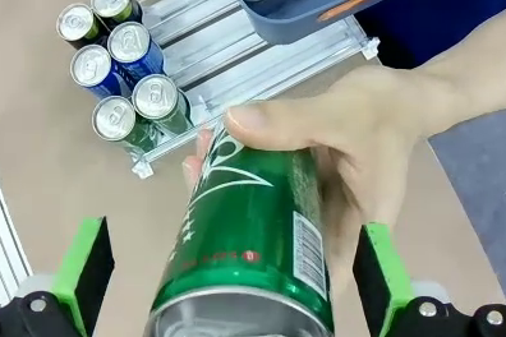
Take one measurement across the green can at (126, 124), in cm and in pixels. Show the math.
Actual size ≈ 4.2 cm
Edges: (111, 140), (137, 114)
Size in pixels = √((137 − 111)² + (140 − 114)²) = 37 px
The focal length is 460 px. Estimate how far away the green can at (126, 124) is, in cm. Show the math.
Distance = focal length × actual size / size in pixels = 460 × 4.2 / 37 = 52.2 cm
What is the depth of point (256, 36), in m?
0.660
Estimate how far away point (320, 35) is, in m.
0.650
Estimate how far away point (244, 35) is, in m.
0.663
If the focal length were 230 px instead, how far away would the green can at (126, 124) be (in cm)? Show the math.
Distance = focal length × actual size / size in pixels = 230 × 4.2 / 37 = 26.1 cm
